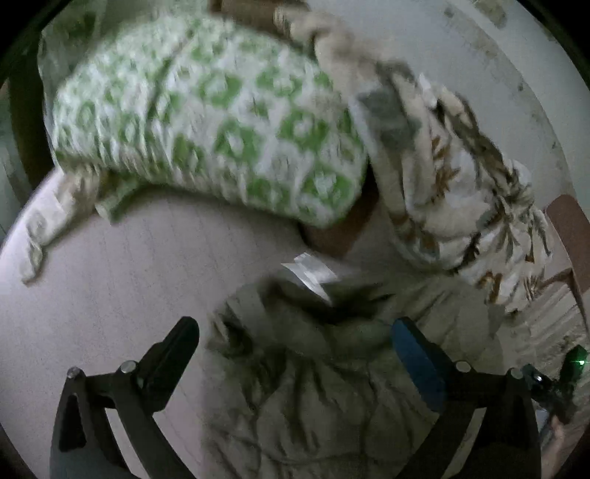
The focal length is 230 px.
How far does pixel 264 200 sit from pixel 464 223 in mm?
367

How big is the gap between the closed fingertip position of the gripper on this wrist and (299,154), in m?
0.15

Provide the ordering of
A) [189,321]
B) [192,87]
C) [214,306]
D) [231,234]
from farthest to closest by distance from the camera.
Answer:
[231,234] > [214,306] > [192,87] > [189,321]

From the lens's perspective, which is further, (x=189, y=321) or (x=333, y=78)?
(x=333, y=78)

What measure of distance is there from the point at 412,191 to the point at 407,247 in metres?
0.10

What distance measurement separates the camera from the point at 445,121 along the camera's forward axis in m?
0.34

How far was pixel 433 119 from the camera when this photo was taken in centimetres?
30.5

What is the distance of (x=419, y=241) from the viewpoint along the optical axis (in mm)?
332

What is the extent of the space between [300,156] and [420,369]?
7.78 inches

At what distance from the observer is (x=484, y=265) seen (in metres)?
0.39

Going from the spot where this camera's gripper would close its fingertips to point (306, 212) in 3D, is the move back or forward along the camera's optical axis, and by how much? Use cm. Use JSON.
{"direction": "forward", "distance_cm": 11.9}

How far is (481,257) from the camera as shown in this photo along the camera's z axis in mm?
385

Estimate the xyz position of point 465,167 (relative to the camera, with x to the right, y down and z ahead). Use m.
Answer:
(0.343, -0.172, 0.327)

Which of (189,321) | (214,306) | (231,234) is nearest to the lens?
(189,321)

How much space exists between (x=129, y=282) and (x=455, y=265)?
0.57 metres

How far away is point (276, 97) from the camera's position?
0.18 meters

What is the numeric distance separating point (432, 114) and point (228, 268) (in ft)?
1.51

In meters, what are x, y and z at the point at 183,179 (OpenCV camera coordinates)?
(-0.132, -0.089, 0.239)

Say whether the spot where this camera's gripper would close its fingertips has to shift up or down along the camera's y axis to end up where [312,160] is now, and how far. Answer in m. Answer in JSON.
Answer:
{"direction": "up", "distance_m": 0.126}

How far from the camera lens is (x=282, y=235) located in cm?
36.5

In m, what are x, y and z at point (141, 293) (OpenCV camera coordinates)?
(-0.186, 0.048, 0.229)

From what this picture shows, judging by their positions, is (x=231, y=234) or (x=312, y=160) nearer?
(x=312, y=160)

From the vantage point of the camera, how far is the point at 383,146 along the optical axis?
224 millimetres

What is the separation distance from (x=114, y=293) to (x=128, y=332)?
0.05 meters

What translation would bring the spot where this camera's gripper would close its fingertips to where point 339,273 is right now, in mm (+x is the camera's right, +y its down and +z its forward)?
(81, 1, 261)

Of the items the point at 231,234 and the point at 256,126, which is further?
the point at 231,234

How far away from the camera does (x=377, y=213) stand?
1.064 ft
